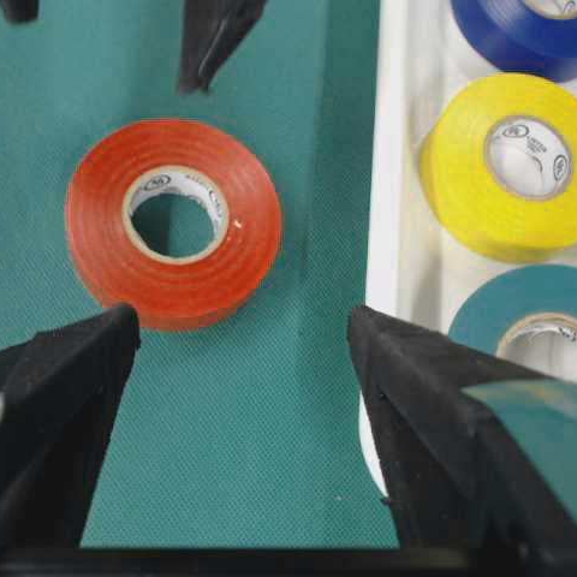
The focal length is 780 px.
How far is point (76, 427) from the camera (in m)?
0.13
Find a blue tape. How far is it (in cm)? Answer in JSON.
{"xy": [522, 41], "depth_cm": 31.5}
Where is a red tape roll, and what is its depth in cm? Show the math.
Position in the image: (150, 159)
Edges: (76, 172), (266, 273)
Apparent size = sqrt((266 - 76)^2 + (273 - 172)^2) = 215 px
True size: about 7.4 cm
Depth = focal length * true size / apparent size = 780 * 7.4 / 215 = 26.8 cm
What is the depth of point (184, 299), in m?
0.26
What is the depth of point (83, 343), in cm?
12.3
